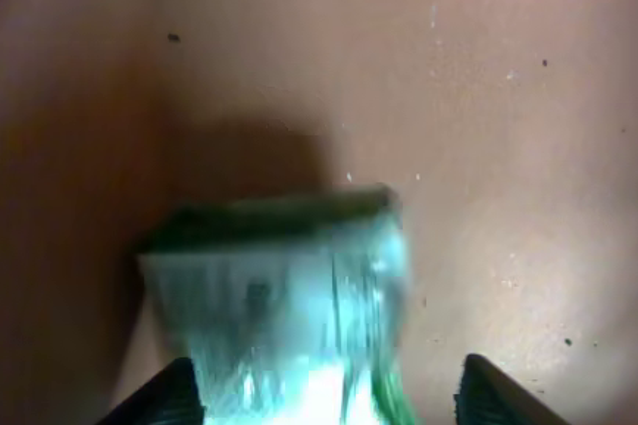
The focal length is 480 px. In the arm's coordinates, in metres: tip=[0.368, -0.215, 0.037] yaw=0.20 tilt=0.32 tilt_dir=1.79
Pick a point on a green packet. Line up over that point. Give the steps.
Green packet: pixel (281, 300)
Going straight down, the gripper lands at: (329, 361)
Error right in the picture ≈ -0.010 m
Error up in the picture ≈ 0.014 m
Picture right, in the arm's axes = (cos(yaw), sin(yaw)) = (cos(0.20), sin(0.20)) = (0.980, 0.199)
Picture up, in the arm's axes = (-sin(yaw), cos(yaw)) = (-0.199, 0.980)
Move = error right × picture right + error up × picture up = -0.010 × (0.980, 0.199) + 0.014 × (-0.199, 0.980) = (-0.013, 0.012) m
New position = tip + move = (0.368, -0.215) + (-0.013, 0.012) = (0.355, -0.203) m
Length of the move = √((-0.013)² + 0.012²) = 0.018 m
Lined up before the move (within 0.02 m)? 0.018 < 0.02, so yes
